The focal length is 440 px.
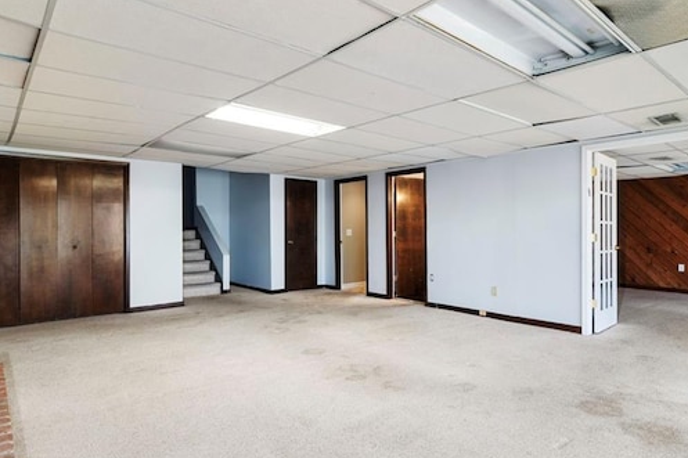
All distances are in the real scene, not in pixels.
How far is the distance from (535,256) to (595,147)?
140 cm

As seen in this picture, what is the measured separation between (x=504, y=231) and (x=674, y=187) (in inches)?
178

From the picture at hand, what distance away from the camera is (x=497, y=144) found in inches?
192

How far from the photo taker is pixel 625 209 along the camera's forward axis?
8.30 meters

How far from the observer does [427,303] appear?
6.45m

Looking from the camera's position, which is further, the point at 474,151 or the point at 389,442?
the point at 474,151

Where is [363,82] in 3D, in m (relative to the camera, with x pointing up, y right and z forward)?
(0.95, 0.13, 2.85)

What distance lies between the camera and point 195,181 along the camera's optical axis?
9.48 metres

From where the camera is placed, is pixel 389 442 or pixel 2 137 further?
pixel 2 137

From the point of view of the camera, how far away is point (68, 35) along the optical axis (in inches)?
88.9

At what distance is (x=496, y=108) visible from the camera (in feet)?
11.3

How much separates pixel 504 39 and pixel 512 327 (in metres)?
3.61

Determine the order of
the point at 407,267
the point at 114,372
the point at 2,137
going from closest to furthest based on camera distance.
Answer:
the point at 114,372, the point at 2,137, the point at 407,267

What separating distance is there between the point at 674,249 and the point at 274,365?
7.72m

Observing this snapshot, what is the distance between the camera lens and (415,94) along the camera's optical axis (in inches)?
122

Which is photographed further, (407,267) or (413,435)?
(407,267)

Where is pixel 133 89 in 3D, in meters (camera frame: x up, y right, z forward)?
(0.95, -1.42, 3.07)

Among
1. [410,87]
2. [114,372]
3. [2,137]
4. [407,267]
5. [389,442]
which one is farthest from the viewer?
[407,267]

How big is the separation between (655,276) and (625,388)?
20.2ft

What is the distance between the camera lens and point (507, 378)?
131 inches

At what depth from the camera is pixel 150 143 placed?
4.97m

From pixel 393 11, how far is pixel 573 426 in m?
2.47

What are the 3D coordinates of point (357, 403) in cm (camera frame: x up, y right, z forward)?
(-117, 10, 290)
